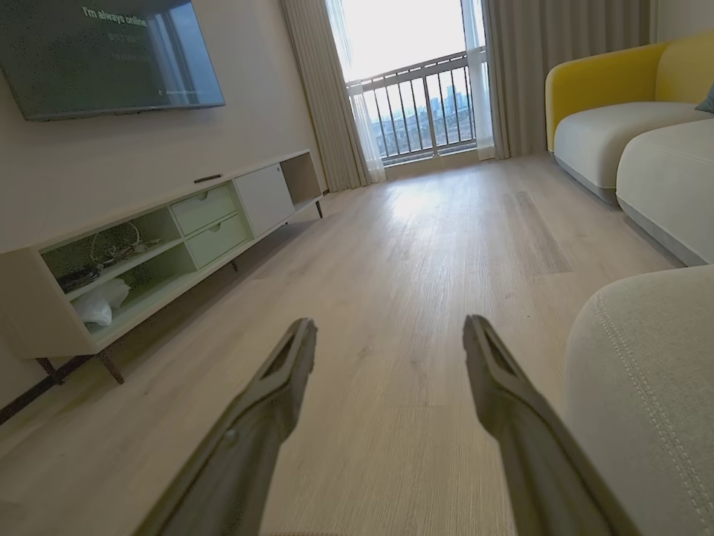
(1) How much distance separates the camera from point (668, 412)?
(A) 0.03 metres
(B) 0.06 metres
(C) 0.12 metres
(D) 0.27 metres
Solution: D
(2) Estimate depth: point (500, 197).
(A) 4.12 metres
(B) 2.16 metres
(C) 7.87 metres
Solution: B
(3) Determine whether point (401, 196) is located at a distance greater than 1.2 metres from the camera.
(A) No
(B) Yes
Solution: B
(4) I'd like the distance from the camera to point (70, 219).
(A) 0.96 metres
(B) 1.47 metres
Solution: B
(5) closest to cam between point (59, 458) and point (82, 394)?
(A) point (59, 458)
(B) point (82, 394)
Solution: A
